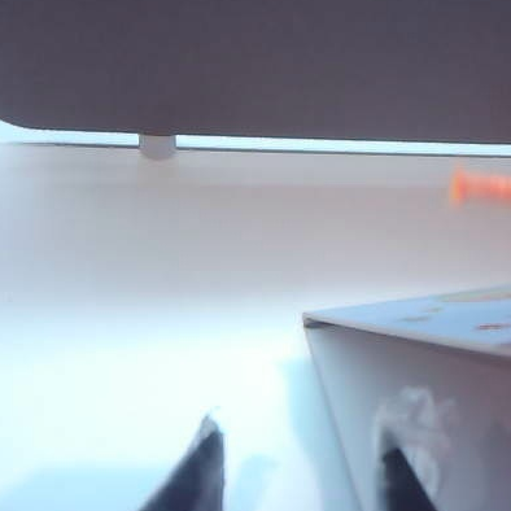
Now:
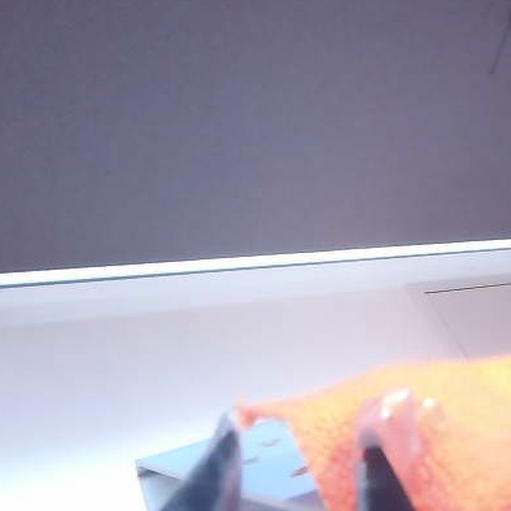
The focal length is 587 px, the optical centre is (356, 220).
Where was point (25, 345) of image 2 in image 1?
[210, 202]
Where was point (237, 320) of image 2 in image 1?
[396, 203]
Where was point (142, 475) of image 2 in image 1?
[308, 326]
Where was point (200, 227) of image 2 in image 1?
[368, 107]
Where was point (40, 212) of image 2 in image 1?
[228, 78]
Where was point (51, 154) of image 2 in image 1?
[242, 20]
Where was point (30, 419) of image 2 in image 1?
[215, 265]
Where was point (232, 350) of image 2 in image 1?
[390, 230]
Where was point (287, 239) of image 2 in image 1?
[450, 127]
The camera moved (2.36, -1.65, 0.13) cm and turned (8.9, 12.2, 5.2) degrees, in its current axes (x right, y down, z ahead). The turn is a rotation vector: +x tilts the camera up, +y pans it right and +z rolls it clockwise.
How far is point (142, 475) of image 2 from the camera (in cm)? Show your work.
In image 1: (308, 326)
Lens distortion: small
With the camera's turn undone = (308, 326) rotated by (-8.9, -12.2, -5.2) degrees = (188, 441)
Disparity in x = 188 - 142 = 46 px
Pixels from centre = 188 - 356 = -168 px
Depth = (focal length · move right - pixels from centre · move ahead) / disparity = (587 · 2.36 - (-168) · 0.13) / 46 = (1385.32 - (-21.84)) / 46 = 1407.16 / 46 = 30.6 cm
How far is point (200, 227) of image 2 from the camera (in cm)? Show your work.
In image 1: (368, 107)
Lens distortion: small
With the camera's turn undone = (368, 107) rotated by (-8.9, -12.2, -5.2) degrees = (236, 204)
Disparity in x = 236 - 200 = 36 px
Pixels from centre = 236 - 356 = -120 px
Depth = (focal length · move right - pixels from centre · move ahead) / disparity = (587 · 2.36 - (-120) · 0.13) / 36 = (1385.32 - (-15.6)) / 36 = 1400.92 / 36 = 38.9 cm
